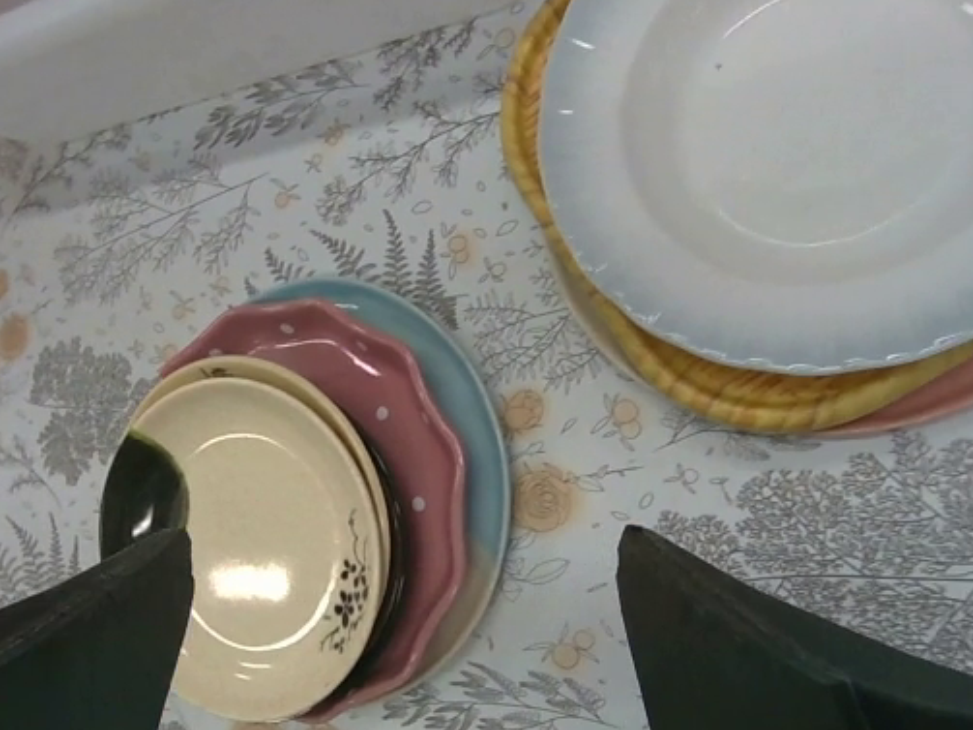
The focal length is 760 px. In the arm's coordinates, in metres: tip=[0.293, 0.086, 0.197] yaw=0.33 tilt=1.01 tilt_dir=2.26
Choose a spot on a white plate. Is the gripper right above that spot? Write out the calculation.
White plate: at (786, 157)
Spot straight below the gripper: (627, 513)
Error right in the picture ≈ 0.063 m
Error up in the picture ≈ 0.125 m
Picture right, in the arm's axes = (cos(yaw), sin(yaw)) = (cos(0.33), sin(0.33)) = (0.946, 0.324)
Picture up, in the arm's axes = (-sin(yaw), cos(yaw)) = (-0.324, 0.946)
Move = error right × picture right + error up × picture up = 0.063 × (0.946, 0.324) + 0.125 × (-0.324, 0.946) = (0.019, 0.139) m
Target = tip + move = (0.293, 0.086) + (0.019, 0.139) = (0.312, 0.225) m
Distance to move = √(0.019² + 0.139²) = 0.140 m
Lined up (within 0.02 m)? 0.140 ≥ 0.02, so no
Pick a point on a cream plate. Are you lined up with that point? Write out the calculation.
Cream plate: at (287, 560)
Spot straight below the gripper: (627, 513)
Error right in the picture ≈ -0.138 m
Error up in the picture ≈ -0.023 m
Picture right, in the arm's axes = (cos(yaw), sin(yaw)) = (cos(0.33), sin(0.33)) = (0.946, 0.324)
Picture up, in the arm's axes = (-sin(yaw), cos(yaw)) = (-0.324, 0.946)
Move = error right × picture right + error up × picture up = -0.138 × (0.946, 0.324) + (-0.023) × (-0.324, 0.946) = (-0.123, -0.066) m
Target = tip + move = (0.293, 0.086) + (-0.123, -0.066) = (0.170, 0.020) m
Distance to move = √((-0.123)² + (-0.066)²) = 0.140 m
Lined up (within 0.02 m)? 0.140 ≥ 0.02, so no
